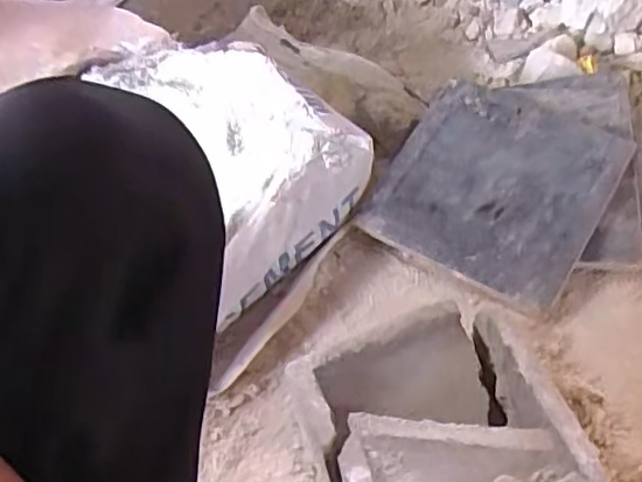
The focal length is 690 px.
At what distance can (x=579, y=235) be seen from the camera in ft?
2.392

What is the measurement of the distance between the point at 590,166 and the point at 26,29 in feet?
2.660

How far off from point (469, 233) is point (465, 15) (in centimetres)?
50.9

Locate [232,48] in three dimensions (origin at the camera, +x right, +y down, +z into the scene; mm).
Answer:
(-115, -254, 912)

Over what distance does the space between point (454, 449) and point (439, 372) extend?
89mm

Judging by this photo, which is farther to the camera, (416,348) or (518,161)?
(518,161)

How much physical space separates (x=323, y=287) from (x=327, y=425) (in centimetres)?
23.4

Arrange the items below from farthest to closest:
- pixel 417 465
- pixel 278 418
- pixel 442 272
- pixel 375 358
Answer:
1. pixel 442 272
2. pixel 278 418
3. pixel 375 358
4. pixel 417 465

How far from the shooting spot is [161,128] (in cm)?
31.3

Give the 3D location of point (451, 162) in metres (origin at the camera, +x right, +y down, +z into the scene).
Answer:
(0.156, -0.093, 0.806)

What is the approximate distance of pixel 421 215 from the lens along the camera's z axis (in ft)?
2.539

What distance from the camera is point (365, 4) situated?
119.3 centimetres

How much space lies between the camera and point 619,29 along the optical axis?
3.078ft

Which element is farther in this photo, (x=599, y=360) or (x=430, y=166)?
(x=430, y=166)

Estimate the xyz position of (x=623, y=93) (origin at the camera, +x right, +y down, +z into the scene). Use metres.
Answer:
(0.377, -0.183, 0.820)

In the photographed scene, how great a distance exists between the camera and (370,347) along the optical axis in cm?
62.4

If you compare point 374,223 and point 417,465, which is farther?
point 374,223

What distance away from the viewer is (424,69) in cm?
99.0

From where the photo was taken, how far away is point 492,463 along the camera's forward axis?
21.55 inches

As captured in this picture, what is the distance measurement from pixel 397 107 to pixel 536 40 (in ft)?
0.868

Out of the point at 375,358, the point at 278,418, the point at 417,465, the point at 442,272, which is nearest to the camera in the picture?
the point at 417,465

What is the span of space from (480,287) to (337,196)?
187 millimetres

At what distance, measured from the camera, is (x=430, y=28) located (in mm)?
1149
